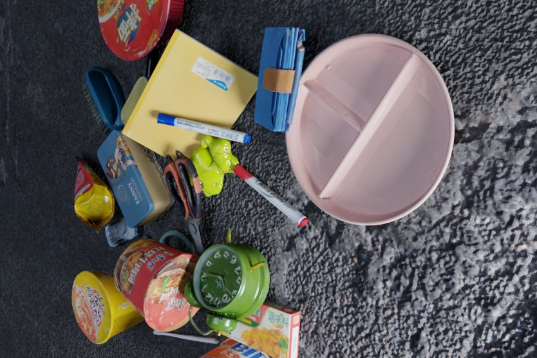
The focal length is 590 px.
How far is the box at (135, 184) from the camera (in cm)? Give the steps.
Edges: (114, 130), (154, 221)
True span across the line of sight ≈ 17.8 cm
Span in pixels = sqrt((154 - 114)^2 + (221 - 130)^2) = 99 px
Depth = focal length * true span / span in pixels = 590 * 17.8 / 99 = 106.1 cm
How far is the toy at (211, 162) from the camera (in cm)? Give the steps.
Edges: (203, 136), (222, 189)
True span across the line of sight ≈ 8.8 cm
Span in pixels = sqrt((222 - 203)^2 + (189 - 136)^2) = 56 px
Depth = focal length * true span / span in pixels = 590 * 8.8 / 56 = 92.7 cm
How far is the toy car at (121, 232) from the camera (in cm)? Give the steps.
Edges: (107, 242), (138, 228)
True span across the line of sight ≈ 6.5 cm
Span in pixels = sqrt((138 - 107)^2 + (242 - 228)^2) = 34 px
Depth = focal length * true span / span in pixels = 590 * 6.5 / 34 = 112.8 cm
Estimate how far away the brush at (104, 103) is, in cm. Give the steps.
Edges: (93, 66), (118, 131)
True span across the line of sight ≈ 12.8 cm
Span in pixels = sqrt((118 - 93)^2 + (131 - 66)^2) = 70 px
Depth = focal length * true span / span in pixels = 590 * 12.8 / 70 = 107.9 cm
